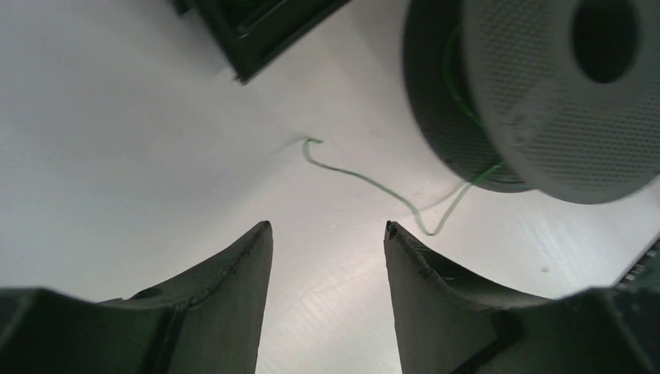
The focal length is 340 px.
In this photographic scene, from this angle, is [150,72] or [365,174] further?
[365,174]

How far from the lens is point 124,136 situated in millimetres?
186

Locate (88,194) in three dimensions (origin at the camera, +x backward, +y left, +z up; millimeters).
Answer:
(-183, 134, -3)

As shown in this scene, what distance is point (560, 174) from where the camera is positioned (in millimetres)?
192

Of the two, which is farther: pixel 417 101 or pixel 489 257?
pixel 489 257

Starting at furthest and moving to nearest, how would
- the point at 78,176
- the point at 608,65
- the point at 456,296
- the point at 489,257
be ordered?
the point at 489,257, the point at 608,65, the point at 78,176, the point at 456,296

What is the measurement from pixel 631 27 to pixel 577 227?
0.532 feet

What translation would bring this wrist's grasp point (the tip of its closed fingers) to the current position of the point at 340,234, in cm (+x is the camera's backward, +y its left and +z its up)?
(-7.8, -0.8, -1.4)

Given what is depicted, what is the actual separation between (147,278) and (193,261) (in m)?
0.03

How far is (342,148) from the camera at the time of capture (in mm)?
222

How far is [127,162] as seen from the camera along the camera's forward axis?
7.37 inches

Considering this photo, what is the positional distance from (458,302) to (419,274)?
2.5 cm

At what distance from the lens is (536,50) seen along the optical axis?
0.587 feet

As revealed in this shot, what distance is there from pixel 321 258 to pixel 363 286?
0.04 metres

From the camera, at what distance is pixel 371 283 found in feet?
0.78

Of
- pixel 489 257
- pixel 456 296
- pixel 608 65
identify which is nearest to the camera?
pixel 456 296

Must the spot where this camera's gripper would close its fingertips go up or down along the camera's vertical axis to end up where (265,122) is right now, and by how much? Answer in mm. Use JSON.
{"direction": "up", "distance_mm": 58}

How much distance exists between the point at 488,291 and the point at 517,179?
220mm

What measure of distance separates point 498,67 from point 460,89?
2.70 inches

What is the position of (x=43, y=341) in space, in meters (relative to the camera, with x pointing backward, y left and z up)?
(-0.035, 0.030, -0.016)

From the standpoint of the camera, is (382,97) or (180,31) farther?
(382,97)

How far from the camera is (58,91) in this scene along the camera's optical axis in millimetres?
175

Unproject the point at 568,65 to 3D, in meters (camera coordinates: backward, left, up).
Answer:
(-0.186, -0.133, 0.069)

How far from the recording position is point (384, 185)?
9.19 inches

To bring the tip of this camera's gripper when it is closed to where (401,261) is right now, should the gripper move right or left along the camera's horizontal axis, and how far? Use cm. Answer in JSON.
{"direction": "right", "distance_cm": 2.5}

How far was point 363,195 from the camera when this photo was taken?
23.0 centimetres

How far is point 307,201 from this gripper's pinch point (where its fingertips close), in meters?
0.07
